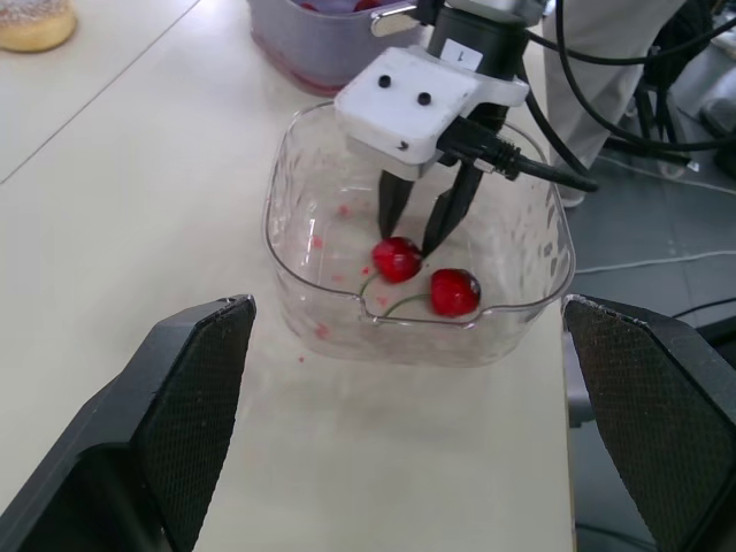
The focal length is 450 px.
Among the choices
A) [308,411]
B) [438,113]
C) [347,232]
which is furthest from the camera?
[347,232]

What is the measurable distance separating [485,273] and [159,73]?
0.341 metres

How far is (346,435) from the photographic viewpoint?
0.230 metres

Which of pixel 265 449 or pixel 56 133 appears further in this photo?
pixel 56 133

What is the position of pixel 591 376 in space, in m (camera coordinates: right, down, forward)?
(0.045, 0.021, 0.091)

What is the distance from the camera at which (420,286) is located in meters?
0.291

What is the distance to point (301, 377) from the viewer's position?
246mm

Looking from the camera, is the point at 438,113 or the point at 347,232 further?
the point at 347,232

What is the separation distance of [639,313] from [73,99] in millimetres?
442

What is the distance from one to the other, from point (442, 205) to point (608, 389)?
0.650ft

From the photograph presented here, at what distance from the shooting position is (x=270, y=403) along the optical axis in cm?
23.6

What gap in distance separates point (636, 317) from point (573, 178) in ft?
0.479

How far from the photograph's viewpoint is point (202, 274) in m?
0.277

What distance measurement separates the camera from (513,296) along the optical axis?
291 millimetres

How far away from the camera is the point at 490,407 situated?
246mm

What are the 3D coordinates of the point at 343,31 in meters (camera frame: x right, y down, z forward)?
(-0.021, -0.196, 0.360)

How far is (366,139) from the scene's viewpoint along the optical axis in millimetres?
187

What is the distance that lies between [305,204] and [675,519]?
0.282 metres

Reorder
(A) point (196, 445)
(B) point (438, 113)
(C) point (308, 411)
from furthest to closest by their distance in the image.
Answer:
(C) point (308, 411), (B) point (438, 113), (A) point (196, 445)

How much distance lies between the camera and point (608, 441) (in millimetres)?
83

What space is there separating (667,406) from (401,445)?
17.7cm

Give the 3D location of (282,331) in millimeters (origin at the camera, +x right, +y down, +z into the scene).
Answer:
(-50, 32, 260)

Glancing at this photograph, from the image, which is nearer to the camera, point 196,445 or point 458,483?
point 196,445
